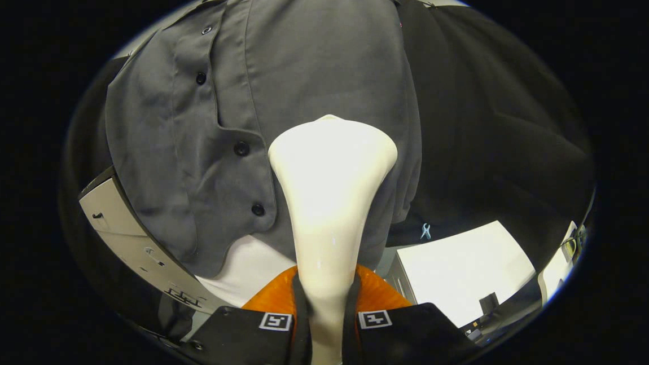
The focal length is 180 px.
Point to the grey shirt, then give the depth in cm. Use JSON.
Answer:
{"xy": [298, 94], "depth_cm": 16.4}

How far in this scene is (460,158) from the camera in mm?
861

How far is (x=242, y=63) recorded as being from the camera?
0.144 m

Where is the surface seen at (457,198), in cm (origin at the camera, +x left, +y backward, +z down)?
(-87.2, -95.3, 11.2)

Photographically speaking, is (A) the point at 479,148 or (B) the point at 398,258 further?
(A) the point at 479,148

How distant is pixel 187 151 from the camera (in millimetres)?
158

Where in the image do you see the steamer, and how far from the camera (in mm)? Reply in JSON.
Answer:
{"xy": [330, 207], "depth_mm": 112}

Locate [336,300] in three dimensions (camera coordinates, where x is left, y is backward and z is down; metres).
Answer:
(-0.007, -0.090, 0.084)

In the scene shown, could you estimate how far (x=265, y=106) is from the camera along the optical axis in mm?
164

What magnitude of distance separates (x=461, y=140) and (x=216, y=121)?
45.31 inches

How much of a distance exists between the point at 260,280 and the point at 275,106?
285mm

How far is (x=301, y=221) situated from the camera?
11.5 cm

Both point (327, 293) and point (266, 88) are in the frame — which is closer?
point (327, 293)

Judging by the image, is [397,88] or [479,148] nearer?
[397,88]

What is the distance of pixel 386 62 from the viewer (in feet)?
0.474

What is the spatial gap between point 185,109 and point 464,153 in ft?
3.940

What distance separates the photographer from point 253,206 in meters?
0.187

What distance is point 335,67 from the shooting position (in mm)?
150

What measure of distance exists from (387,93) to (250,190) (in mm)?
186
